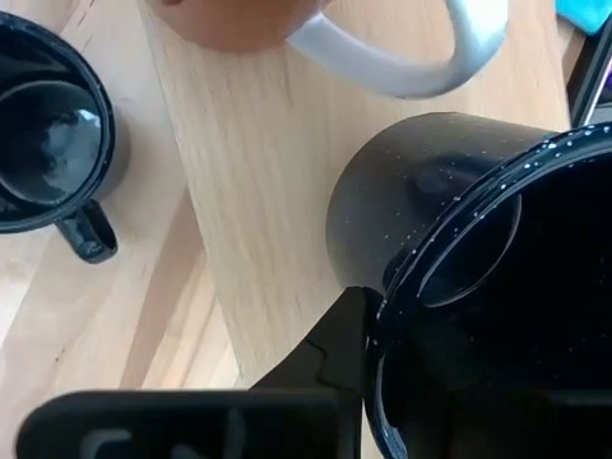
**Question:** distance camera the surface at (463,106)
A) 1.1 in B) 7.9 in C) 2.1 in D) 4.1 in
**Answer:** B) 7.9 in

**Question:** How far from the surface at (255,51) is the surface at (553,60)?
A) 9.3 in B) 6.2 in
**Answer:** B) 6.2 in

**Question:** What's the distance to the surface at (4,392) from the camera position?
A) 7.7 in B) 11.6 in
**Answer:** B) 11.6 in

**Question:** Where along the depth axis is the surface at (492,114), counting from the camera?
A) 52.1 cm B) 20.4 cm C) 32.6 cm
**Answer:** B) 20.4 cm

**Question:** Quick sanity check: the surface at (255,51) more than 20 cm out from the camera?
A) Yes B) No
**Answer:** B) No

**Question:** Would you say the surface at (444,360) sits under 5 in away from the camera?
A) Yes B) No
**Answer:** A) Yes

